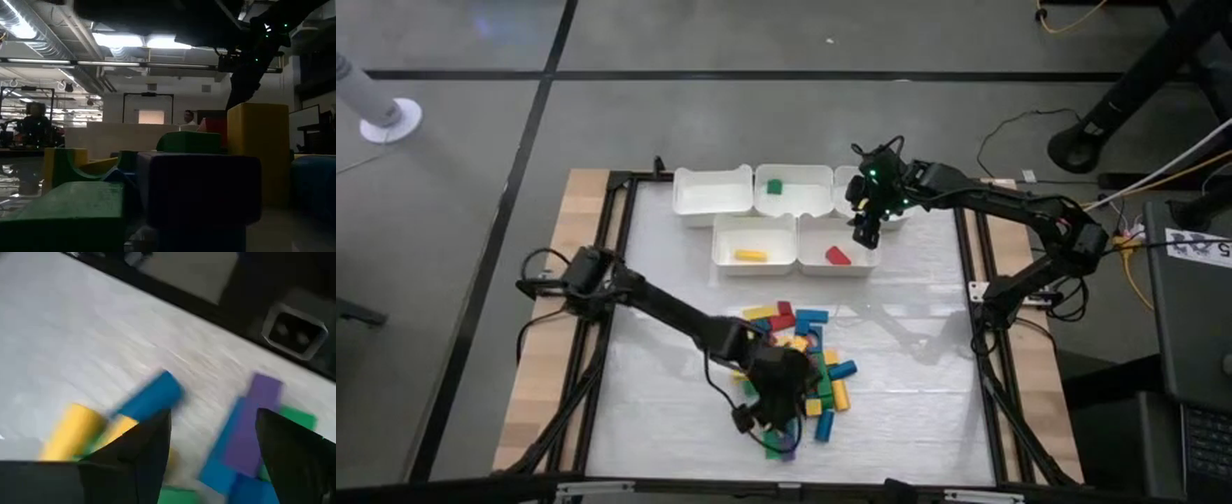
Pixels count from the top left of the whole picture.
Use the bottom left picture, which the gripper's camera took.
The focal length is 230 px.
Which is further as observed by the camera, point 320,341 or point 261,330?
point 261,330

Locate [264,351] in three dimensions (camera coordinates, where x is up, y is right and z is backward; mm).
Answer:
(25, 94, -213)

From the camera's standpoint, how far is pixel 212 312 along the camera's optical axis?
243 millimetres

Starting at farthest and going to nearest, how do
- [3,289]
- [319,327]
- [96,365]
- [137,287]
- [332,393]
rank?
[3,289] > [137,287] > [96,365] > [332,393] > [319,327]

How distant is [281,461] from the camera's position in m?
0.075

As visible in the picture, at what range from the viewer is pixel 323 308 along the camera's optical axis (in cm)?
16.2

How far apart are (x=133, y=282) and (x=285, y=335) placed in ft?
0.628

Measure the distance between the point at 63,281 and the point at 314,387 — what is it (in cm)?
32.2

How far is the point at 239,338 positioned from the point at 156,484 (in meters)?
0.179

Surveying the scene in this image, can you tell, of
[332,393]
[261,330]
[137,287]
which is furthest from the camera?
[137,287]

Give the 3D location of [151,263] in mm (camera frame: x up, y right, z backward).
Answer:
(149, -21, -295)

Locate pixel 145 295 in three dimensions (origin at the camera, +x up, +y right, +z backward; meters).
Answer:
(0.098, -0.026, -0.273)

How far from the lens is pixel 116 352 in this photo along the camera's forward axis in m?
0.245

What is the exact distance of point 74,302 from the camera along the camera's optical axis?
0.951ft

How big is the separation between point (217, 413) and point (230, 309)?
116 millimetres

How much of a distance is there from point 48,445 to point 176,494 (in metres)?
0.111

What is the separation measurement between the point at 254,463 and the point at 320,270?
0.235m

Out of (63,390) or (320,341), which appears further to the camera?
(63,390)

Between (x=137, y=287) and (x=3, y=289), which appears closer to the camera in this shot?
(x=137, y=287)

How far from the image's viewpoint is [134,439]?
75 millimetres

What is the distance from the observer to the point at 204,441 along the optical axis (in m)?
0.188

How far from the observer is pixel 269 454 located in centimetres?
8.6

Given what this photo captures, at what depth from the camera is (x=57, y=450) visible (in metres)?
0.179
